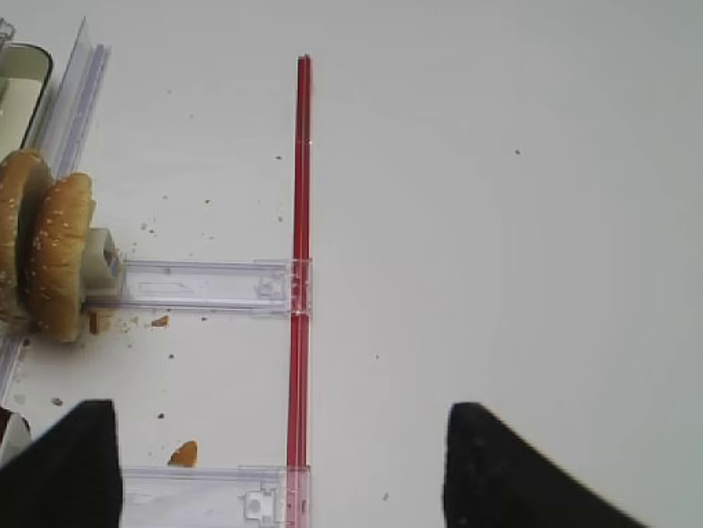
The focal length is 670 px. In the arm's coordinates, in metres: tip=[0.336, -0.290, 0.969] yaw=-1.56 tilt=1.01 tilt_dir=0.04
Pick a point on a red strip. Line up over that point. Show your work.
Red strip: at (297, 440)
Going straight down, the gripper lands: below the picture
Gap right in the picture ~ 0.001 m
Gap up in the picture ~ 0.092 m
Picture right, in the arm's axes = (cos(yaw), sin(yaw)) = (cos(-1.56), sin(-1.56)) = (0.011, -1.000)
Picture up, in the arm's axes = (-sin(yaw), cos(yaw)) = (1.000, 0.011)
Move = gap right * picture right + gap up * picture up = 0.001 * (0.011, -1.000) + 0.092 * (1.000, 0.011) = (0.092, 0.000) m
Goal = tip + move = (0.336, -0.290) + (0.092, 0.000) = (0.428, -0.290) m
Length of the move = sqrt(0.092**2 + 0.000**2) = 0.092 m
Lined up already (within 0.02 m)? 0.092 >= 0.02, so no
